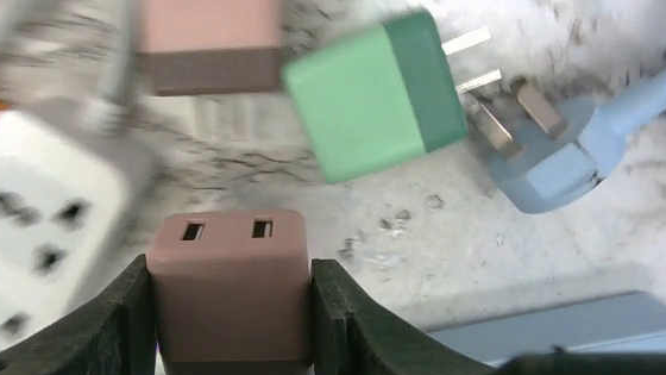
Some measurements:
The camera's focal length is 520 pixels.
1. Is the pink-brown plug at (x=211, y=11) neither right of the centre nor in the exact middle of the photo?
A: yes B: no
A
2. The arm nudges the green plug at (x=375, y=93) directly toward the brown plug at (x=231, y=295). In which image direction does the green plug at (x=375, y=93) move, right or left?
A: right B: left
B
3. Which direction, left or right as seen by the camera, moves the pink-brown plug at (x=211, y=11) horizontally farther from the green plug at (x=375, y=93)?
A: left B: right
A
